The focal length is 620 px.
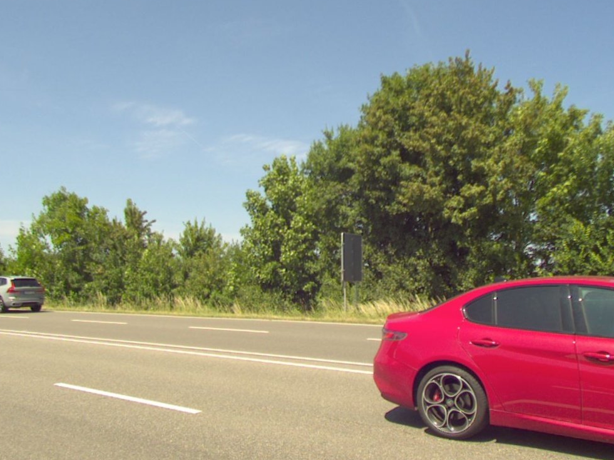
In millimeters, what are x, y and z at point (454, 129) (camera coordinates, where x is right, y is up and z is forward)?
(4673, 3109, 20438)

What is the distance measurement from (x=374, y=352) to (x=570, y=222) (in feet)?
52.3

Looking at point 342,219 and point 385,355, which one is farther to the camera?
point 342,219

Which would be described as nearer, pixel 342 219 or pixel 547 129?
pixel 547 129

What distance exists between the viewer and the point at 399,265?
23804mm

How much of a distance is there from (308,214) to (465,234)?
24.7 feet

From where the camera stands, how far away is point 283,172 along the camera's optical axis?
28.2 metres

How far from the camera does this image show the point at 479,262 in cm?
2151

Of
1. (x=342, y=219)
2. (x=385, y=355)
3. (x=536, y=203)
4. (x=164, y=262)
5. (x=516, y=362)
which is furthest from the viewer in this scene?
(x=164, y=262)

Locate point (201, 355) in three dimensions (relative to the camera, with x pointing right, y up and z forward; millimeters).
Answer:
(-2003, -2316, 11664)

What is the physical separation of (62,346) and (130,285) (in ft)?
66.5

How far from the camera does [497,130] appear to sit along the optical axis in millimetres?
20194

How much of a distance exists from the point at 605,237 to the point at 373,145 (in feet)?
26.3

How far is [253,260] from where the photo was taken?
27908mm

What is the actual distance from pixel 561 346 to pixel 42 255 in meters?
37.2

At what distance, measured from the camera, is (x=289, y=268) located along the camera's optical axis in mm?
26338

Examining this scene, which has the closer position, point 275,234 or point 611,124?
point 611,124

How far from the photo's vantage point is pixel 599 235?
63.8ft

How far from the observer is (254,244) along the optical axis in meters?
28.3

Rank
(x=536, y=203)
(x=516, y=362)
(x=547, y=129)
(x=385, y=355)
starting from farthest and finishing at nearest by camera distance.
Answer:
(x=547, y=129) > (x=536, y=203) > (x=385, y=355) > (x=516, y=362)

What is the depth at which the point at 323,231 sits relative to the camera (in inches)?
1013

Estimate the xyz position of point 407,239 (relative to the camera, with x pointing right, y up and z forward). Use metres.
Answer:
(3.70, -0.37, 23.56)

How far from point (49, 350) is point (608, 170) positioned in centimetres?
1627
